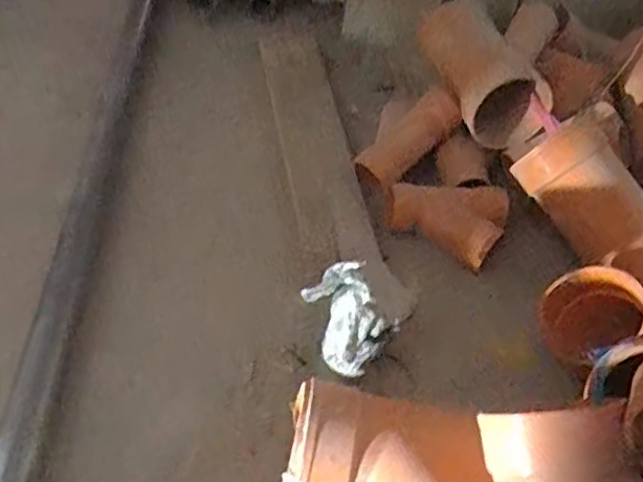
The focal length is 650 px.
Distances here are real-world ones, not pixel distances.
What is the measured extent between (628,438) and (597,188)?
387mm

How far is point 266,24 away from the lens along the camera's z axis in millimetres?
1228

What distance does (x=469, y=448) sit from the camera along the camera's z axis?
557mm

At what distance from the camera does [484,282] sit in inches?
32.37

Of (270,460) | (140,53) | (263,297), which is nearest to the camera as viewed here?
(270,460)

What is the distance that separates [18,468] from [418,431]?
35.8cm

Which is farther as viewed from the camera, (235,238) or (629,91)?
(629,91)

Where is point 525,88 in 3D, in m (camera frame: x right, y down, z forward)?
(0.286, -0.214, 0.920)

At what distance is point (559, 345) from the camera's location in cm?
71.9

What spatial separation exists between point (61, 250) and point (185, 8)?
585mm

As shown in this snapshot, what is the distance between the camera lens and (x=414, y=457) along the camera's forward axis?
55.7 centimetres

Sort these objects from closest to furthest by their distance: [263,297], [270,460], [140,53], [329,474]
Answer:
[329,474], [270,460], [263,297], [140,53]

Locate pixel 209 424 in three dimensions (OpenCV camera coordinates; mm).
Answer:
(-115, 189, 673)

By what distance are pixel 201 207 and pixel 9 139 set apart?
1.318ft

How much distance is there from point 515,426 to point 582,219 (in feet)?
1.246

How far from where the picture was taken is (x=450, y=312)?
807 millimetres

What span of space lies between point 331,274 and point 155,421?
235mm

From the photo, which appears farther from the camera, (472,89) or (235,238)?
(472,89)

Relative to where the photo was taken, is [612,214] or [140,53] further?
[140,53]

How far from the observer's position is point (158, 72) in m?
1.020

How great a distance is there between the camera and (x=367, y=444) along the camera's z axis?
1.835 ft

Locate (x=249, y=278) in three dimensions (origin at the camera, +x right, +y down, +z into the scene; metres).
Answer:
(-0.085, 0.044, 0.779)

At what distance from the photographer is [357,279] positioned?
629 millimetres
